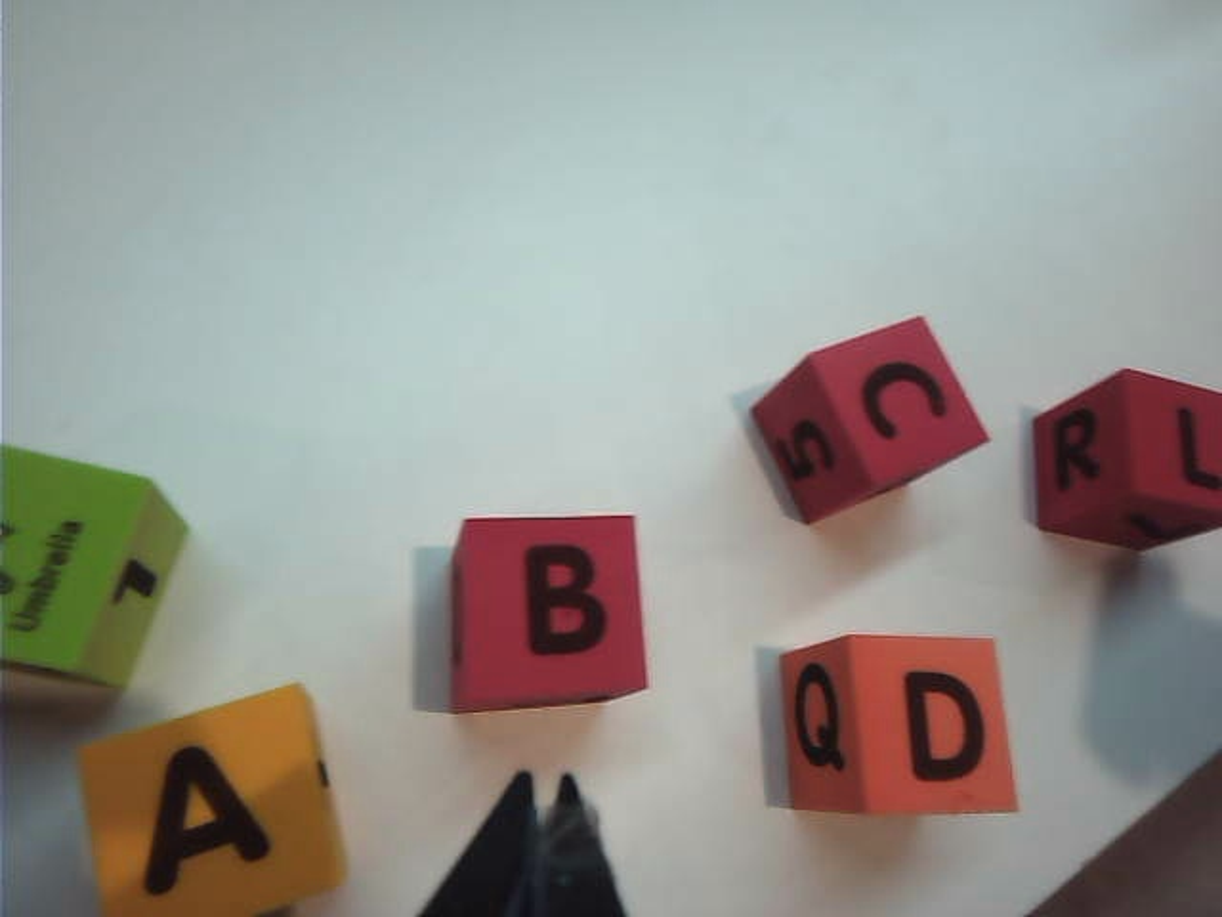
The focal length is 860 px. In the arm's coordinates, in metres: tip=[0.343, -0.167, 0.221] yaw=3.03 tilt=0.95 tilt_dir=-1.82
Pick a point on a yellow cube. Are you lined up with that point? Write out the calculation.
Yellow cube: pixel (210, 810)
Where the gripper would land if lowered vertically: (468, 836)
Gap right in the picture ≈ -0.062 m
Gap up in the picture ≈ 0.003 m
Picture right, in the arm's axes = (cos(yaw), sin(yaw)) = (cos(3.03), sin(3.03)) = (-0.994, 0.111)
Picture up, in the arm's axes = (-sin(yaw), cos(yaw)) = (-0.111, -0.994)
Move = gap right × picture right + gap up × picture up = -0.062 × (-0.994, 0.111) + 0.003 × (-0.111, -0.994) = (0.061, -0.010) m
New position = tip + move = (0.343, -0.167) + (0.061, -0.010) = (0.404, -0.177) m
Distance to move = √(0.061² + (-0.010)²) = 0.062 m
Lined up (within 0.02 m)? 0.062 ≥ 0.02, so no
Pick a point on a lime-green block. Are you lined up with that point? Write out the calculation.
Lime-green block: pixel (90, 539)
Where the gripper would land if lowered vertically: (468, 836)
Gap right in the picture ≈ -0.102 m
Gap up in the picture ≈ 0.065 m
Picture right, in the arm's axes = (cos(yaw), sin(yaw)) = (cos(3.03), sin(3.03)) = (-0.994, 0.111)
Picture up, in the arm's axes = (-sin(yaw), cos(yaw)) = (-0.111, -0.994)
Move = gap right × picture right + gap up × picture up = -0.102 × (-0.994, 0.111) + 0.065 × (-0.111, -0.994) = (0.094, -0.076) m
New position = tip + move = (0.343, -0.167) + (0.094, -0.076) = (0.437, -0.243) m
Distance to move = √(0.094² + (-0.076)²) = 0.121 m
Lined up (within 0.02 m)? 0.121 ≥ 0.02, so no
